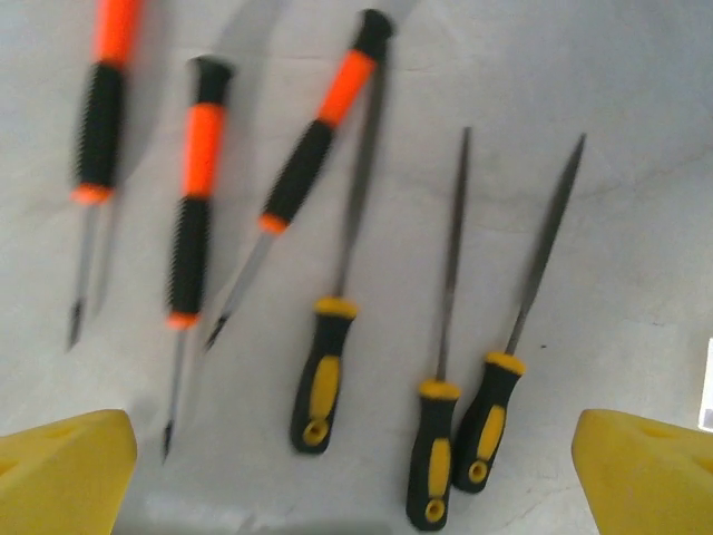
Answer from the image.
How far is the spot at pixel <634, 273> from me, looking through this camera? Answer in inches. 8.8
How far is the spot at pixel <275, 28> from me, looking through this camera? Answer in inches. 6.7
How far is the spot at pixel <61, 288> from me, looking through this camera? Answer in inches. 6.0
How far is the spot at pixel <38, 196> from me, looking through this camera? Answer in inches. 5.9
